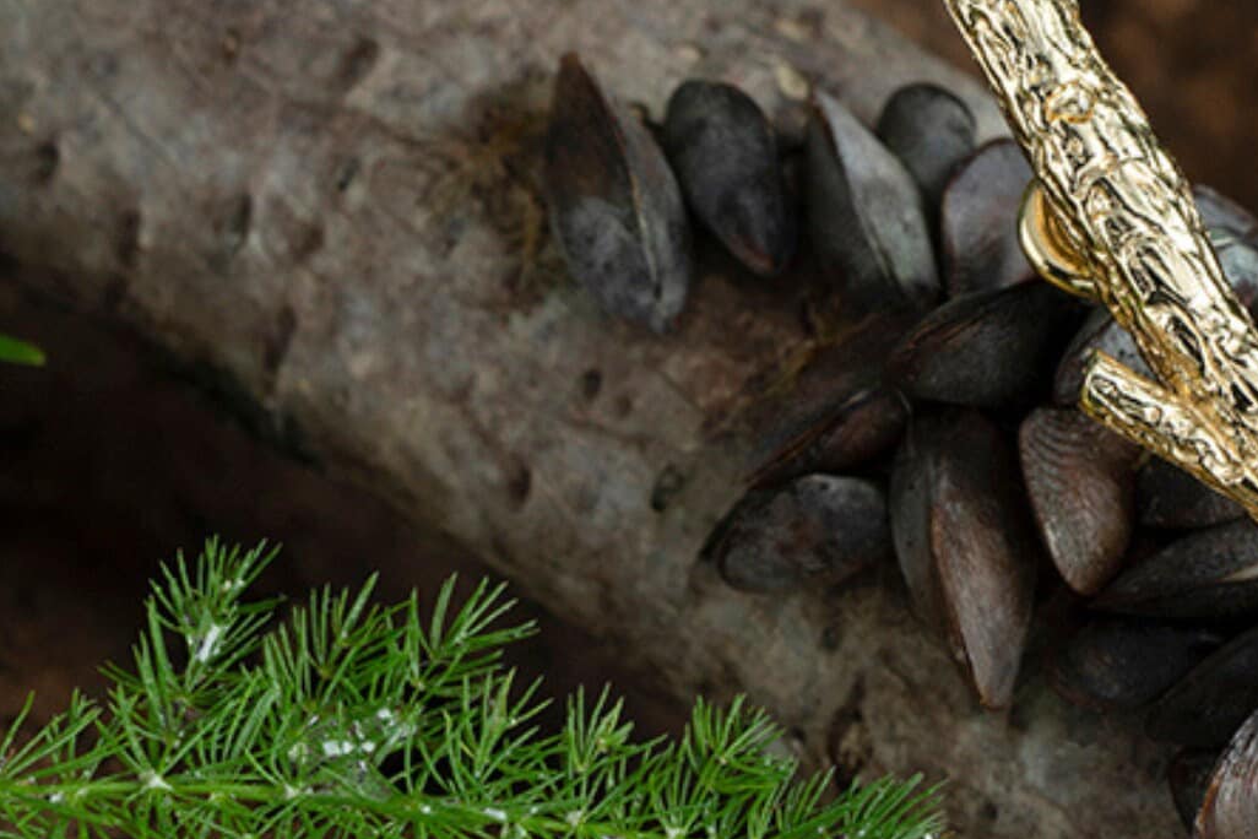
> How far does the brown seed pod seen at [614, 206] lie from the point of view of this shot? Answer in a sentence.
The brown seed pod seen at [614, 206] sits about 19 centimetres away.
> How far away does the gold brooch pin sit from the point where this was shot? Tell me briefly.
Close to 17 centimetres.
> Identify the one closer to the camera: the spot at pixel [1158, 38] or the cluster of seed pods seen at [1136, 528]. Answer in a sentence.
The cluster of seed pods seen at [1136, 528] is nearer.
